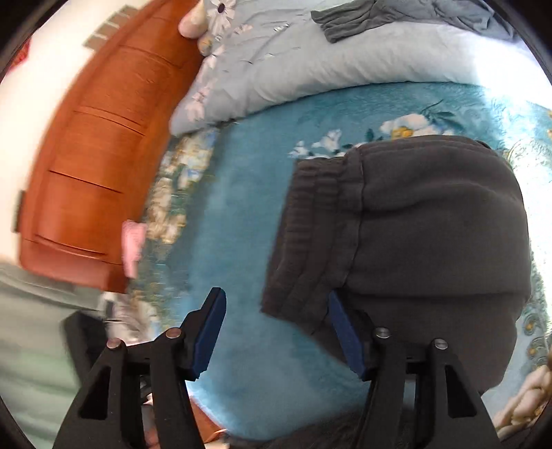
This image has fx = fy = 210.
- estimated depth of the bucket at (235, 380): can't see any bucket
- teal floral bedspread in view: yes
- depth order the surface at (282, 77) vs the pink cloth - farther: the pink cloth
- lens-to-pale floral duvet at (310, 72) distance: 10 inches
